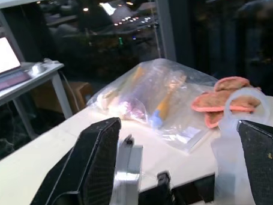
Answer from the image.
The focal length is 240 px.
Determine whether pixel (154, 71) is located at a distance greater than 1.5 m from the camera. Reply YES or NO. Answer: NO
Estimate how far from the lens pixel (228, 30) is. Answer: around 105.3 cm
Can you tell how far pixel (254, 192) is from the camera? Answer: around 8.5 cm
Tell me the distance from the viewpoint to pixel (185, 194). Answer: around 19.7 cm
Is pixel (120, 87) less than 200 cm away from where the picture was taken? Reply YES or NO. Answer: YES
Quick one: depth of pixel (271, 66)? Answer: around 98.7 cm
